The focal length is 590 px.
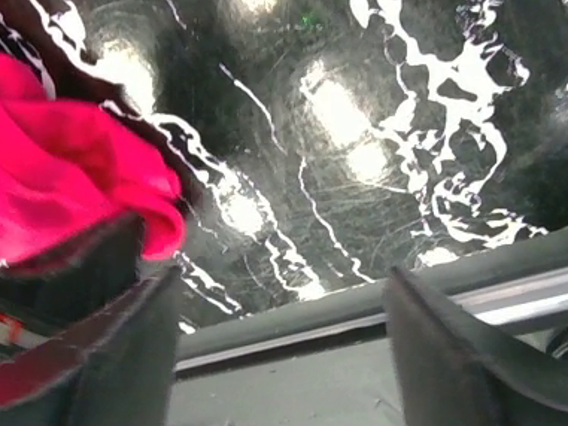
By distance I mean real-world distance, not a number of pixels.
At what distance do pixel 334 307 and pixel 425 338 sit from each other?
9.80 inches

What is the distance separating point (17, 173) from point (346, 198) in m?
0.164

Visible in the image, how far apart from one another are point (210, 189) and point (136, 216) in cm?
4.2

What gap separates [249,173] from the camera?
1.006 ft

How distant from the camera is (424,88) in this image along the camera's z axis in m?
0.253

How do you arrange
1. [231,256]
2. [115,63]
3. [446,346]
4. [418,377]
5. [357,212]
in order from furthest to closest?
[231,256]
[357,212]
[115,63]
[418,377]
[446,346]

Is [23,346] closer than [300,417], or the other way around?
[23,346]

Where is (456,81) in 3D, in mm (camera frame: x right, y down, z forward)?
(74, -56, 246)

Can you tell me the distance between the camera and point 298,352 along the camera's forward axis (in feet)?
1.286

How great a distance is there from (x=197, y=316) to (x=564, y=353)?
224mm

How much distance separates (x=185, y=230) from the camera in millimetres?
345

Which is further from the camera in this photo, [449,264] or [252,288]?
[252,288]

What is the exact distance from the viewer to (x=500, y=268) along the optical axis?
0.307 metres

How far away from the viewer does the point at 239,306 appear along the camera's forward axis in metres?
0.377

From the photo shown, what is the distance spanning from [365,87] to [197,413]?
1.051 ft

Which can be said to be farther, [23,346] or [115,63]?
[115,63]

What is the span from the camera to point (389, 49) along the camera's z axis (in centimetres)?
24.6

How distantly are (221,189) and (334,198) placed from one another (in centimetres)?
6.2

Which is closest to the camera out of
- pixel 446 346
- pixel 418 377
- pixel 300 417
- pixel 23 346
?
pixel 446 346

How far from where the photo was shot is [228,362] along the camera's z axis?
1.379 feet

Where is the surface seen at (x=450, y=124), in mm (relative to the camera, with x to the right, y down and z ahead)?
(75, -40, 260)

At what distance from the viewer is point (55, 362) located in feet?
0.282

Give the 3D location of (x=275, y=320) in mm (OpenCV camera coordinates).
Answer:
(-6, 70, 380)
